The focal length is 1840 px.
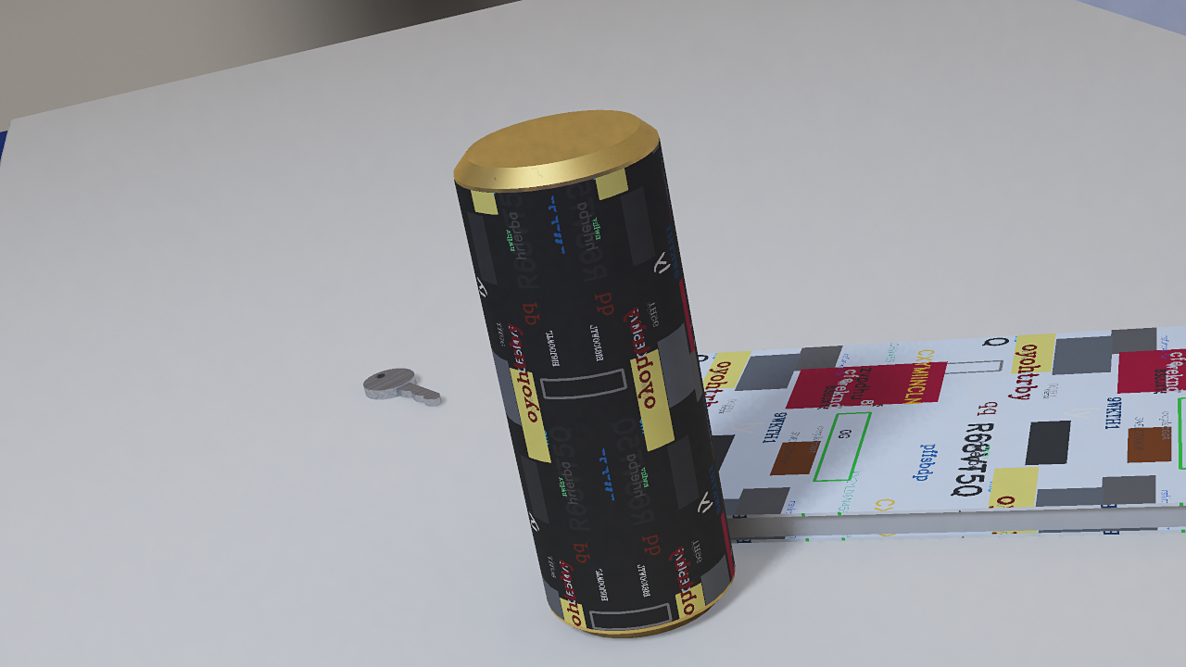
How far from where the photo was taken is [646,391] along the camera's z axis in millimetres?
464

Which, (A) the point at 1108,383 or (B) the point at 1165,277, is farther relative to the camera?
(B) the point at 1165,277

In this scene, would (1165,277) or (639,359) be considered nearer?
(639,359)

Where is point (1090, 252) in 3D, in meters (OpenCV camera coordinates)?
(0.185, -0.030, 0.685)

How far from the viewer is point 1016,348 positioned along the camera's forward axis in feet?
1.956

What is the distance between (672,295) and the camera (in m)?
0.466

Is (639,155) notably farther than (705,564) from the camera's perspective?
No

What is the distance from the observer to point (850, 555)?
51.2cm

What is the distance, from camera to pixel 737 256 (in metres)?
0.751

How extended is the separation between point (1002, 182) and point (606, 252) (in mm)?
369

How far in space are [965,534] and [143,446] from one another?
1.047ft

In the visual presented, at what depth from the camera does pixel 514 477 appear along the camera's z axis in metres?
0.598

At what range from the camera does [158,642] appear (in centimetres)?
53.9

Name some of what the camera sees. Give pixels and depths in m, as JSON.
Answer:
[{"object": "key", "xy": [398, 386], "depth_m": 0.678}]

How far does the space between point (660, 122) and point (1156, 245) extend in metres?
0.337

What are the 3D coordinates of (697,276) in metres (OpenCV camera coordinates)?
(0.042, -0.023, 0.738)

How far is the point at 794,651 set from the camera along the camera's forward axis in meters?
0.472

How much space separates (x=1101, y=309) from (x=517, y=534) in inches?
8.80
